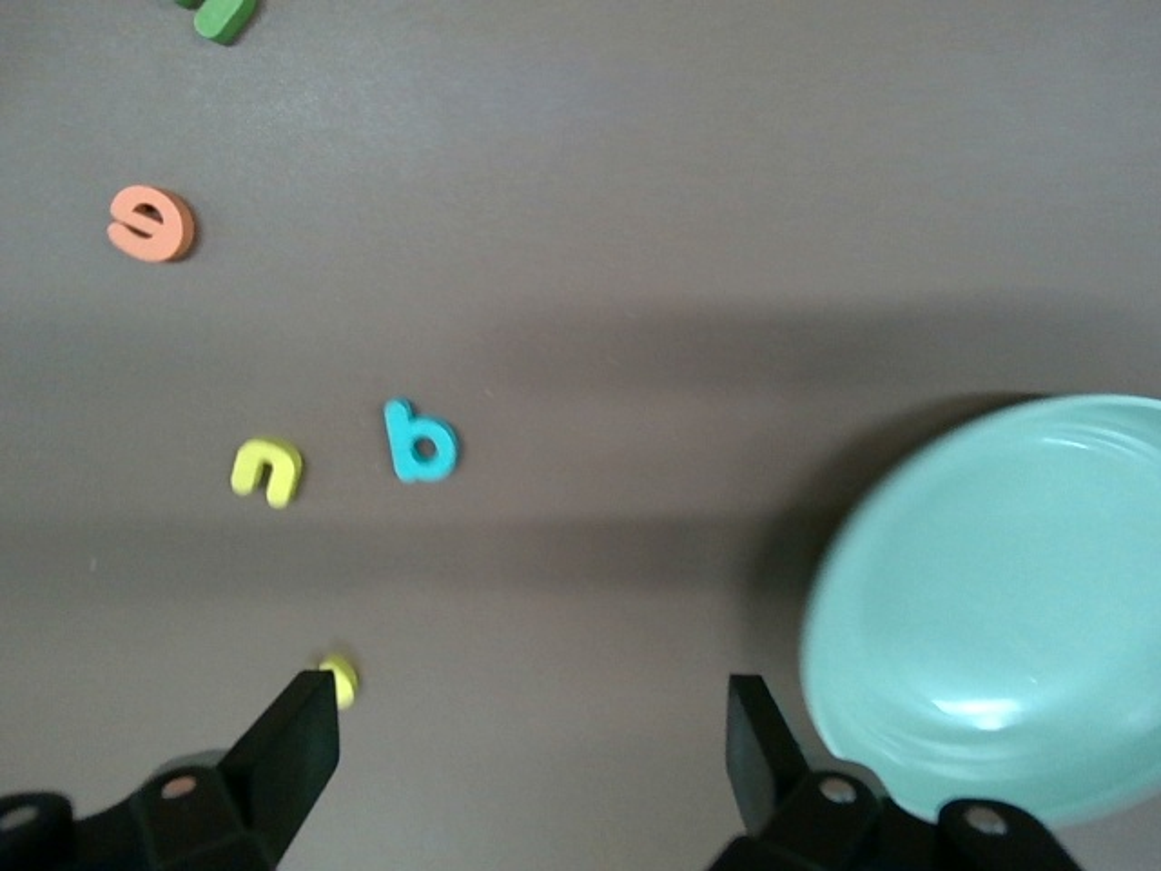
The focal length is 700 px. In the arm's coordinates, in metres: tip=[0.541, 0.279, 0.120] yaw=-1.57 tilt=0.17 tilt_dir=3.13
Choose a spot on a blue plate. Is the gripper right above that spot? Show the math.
Blue plate: pixel (982, 643)
Spot straight below the gripper: (555, 495)
Gap right in the picture ≈ 0.185 m
Gap up in the picture ≈ -0.071 m
Picture right, in the arm's axes = (cos(yaw), sin(yaw)) = (cos(-1.57), sin(-1.57)) = (0.001, -1.000)
Picture up, in the arm's axes = (-sin(yaw), cos(yaw)) = (1.000, 0.001)
Move = gap right × picture right + gap up × picture up = 0.185 × (0.001, -1.000) + (-0.071) × (1.000, 0.001) = (-0.071, -0.185) m
Goal = tip + move = (0.541, 0.279) + (-0.071, -0.185) = (0.470, 0.094) m
Length of the move = √((-0.071)² + (-0.185)²) = 0.198 m
Lined up (within 0.02 m)? 0.198 ≥ 0.02, so no
